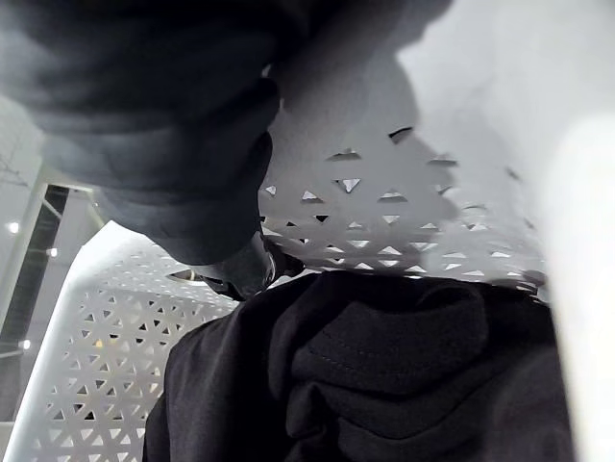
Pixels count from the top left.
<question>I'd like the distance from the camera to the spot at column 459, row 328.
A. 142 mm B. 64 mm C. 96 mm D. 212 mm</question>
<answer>C.</answer>
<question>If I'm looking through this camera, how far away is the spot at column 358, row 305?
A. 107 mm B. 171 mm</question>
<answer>A.</answer>
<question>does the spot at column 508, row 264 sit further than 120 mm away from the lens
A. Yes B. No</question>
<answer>B.</answer>
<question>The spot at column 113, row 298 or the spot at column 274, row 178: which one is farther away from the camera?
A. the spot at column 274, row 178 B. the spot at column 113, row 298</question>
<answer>B.</answer>
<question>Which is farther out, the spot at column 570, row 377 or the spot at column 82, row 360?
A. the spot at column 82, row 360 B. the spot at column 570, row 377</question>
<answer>A.</answer>
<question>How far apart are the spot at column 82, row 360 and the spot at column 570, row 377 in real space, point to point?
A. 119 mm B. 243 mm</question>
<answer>B.</answer>
